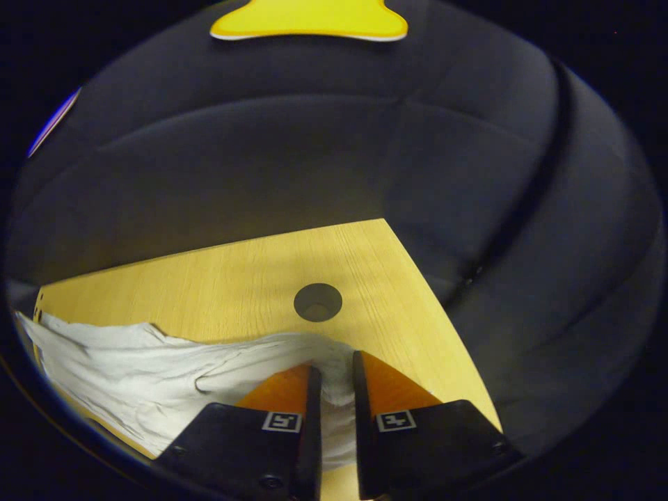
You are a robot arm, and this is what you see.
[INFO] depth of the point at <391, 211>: 13 inches
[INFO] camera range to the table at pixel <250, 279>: 10 inches
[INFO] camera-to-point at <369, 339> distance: 8 inches
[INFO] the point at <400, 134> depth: 8 inches
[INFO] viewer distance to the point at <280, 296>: 9 inches
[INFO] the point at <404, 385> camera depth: 3 inches
